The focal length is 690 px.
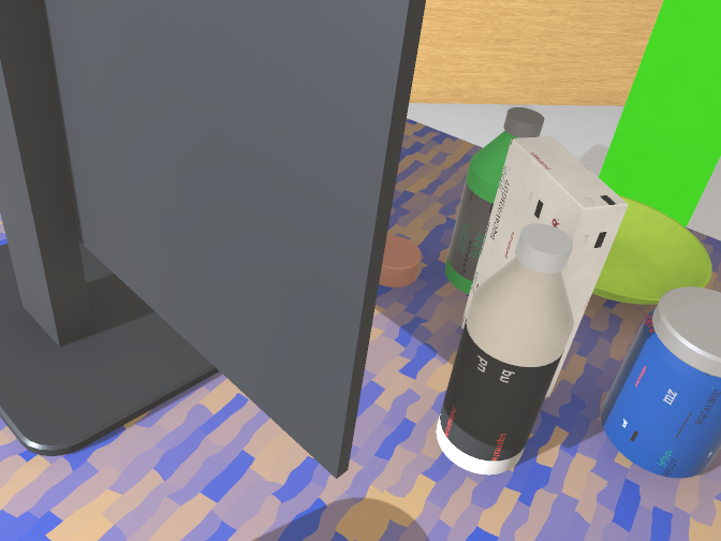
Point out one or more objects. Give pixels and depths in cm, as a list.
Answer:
- jar [688,381]: 42.4 cm
- cylinder [399,262]: 60.7 cm
- monitor [175,196]: 35.3 cm
- bottle [508,354]: 39.9 cm

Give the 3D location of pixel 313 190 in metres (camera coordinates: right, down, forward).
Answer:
(-0.018, -0.031, 0.270)

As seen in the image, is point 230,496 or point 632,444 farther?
point 632,444

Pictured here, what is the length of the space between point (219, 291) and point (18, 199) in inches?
6.75

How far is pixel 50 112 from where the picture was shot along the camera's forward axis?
1.341ft

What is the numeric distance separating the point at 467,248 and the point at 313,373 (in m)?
0.30

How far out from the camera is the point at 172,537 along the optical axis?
0.41m

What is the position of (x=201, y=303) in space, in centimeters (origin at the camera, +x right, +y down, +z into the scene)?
(-8.5, 1.8, 37.8)

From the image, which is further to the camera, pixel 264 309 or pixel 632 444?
pixel 632 444

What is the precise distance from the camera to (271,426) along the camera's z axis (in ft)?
1.57

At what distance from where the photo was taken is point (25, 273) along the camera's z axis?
0.49m

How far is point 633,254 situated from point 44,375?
543mm

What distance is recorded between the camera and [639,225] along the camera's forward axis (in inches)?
28.06

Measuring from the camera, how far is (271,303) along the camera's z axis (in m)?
0.33

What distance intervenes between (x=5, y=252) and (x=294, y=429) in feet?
1.14

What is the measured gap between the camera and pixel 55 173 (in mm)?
431

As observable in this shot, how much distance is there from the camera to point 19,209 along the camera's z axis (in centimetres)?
44.8

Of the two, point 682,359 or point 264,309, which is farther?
point 682,359
